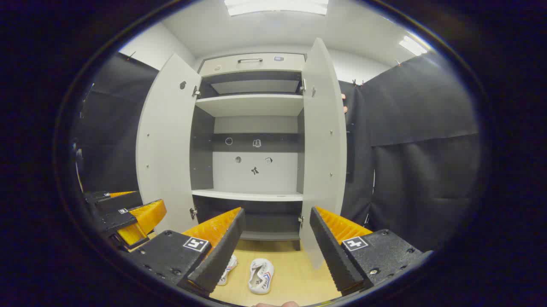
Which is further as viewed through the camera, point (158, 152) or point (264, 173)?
point (264, 173)

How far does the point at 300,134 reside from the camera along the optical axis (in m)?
0.672

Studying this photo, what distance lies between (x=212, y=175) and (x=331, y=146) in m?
0.699

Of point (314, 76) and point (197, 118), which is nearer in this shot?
point (314, 76)

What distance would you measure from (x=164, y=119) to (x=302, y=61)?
0.647 meters

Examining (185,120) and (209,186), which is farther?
(209,186)

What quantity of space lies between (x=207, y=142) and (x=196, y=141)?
0.132 metres

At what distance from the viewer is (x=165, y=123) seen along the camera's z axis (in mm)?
326

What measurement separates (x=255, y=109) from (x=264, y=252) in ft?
2.625

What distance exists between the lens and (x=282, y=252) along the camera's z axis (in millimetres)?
495

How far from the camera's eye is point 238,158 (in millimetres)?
760

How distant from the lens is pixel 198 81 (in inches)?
18.45

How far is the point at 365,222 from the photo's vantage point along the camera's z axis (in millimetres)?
987

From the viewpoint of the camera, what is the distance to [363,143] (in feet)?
3.327

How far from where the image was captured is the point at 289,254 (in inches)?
18.52

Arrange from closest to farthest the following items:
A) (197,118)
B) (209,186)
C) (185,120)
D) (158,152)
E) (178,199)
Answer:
1. (158,152)
2. (178,199)
3. (185,120)
4. (197,118)
5. (209,186)

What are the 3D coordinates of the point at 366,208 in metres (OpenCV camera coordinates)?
(0.863, 0.550, 0.988)

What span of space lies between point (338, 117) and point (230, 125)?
664mm

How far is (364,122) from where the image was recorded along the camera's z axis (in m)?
1.025

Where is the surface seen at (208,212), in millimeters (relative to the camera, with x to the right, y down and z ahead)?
(-357, 345, 621)

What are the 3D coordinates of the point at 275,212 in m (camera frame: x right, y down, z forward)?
(0.005, 0.374, 0.750)

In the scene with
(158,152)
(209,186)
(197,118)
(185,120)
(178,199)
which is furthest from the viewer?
(209,186)

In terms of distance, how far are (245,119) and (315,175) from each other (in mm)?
576
